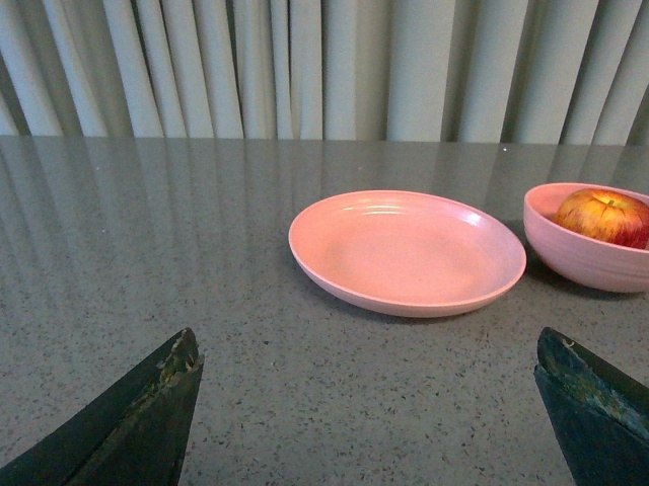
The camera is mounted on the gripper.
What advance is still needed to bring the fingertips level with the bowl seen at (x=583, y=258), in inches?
approximately 6.7 inches

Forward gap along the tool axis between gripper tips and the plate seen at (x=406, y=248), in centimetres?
approximately 24.0 centimetres

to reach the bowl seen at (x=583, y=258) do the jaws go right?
yes

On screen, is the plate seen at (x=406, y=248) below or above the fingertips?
above

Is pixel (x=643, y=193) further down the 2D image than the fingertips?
no

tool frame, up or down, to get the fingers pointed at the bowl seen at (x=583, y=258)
down

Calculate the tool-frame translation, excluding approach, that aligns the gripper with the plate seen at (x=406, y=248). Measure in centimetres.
6.6 centimetres right / 11.4 centimetres down

